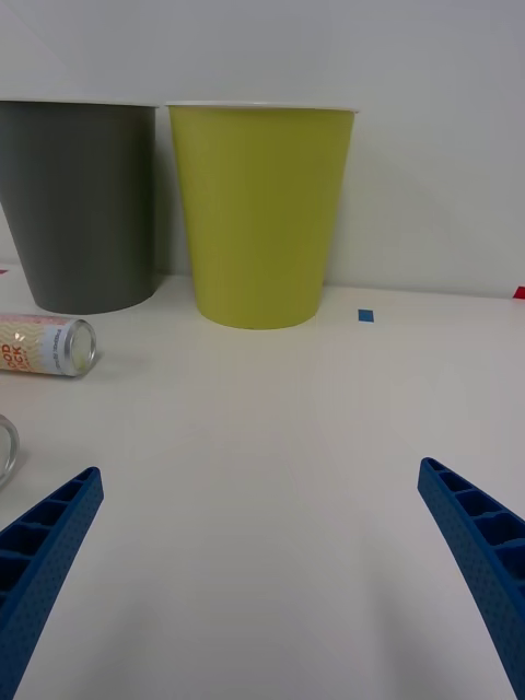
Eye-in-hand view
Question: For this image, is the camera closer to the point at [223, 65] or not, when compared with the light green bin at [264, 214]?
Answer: No

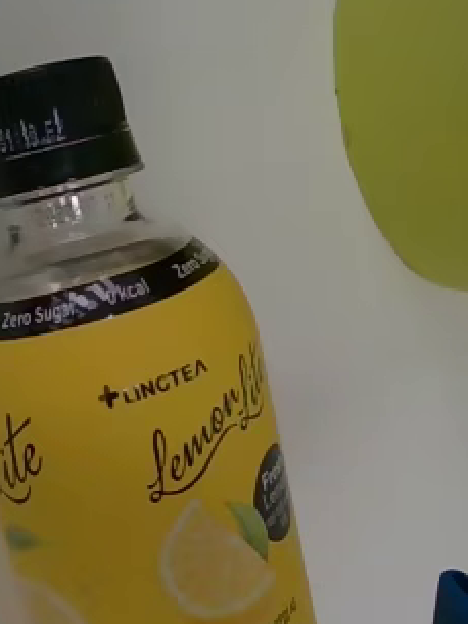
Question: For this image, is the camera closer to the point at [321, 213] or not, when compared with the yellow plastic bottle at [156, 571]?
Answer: No

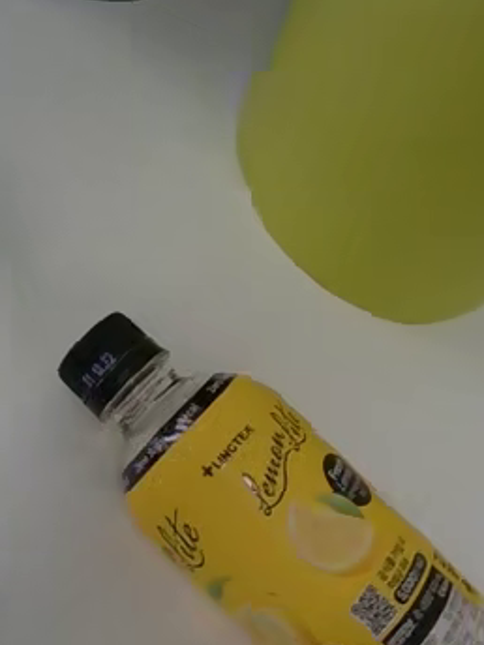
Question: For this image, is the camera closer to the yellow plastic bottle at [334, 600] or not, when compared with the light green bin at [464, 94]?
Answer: Yes

